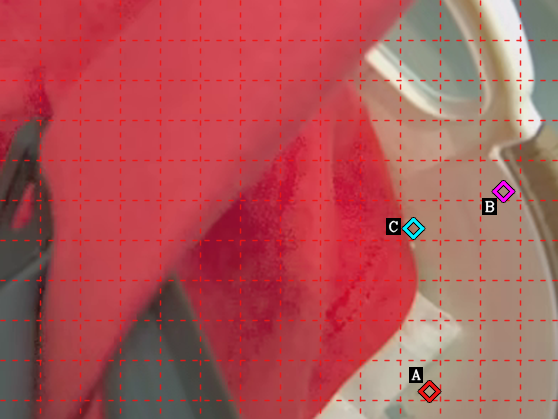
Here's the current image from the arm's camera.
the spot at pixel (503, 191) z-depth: 18.6 cm
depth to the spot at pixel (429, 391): 21.0 cm
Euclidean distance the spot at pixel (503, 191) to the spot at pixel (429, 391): 5.8 cm
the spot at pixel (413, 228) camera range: 20.5 cm
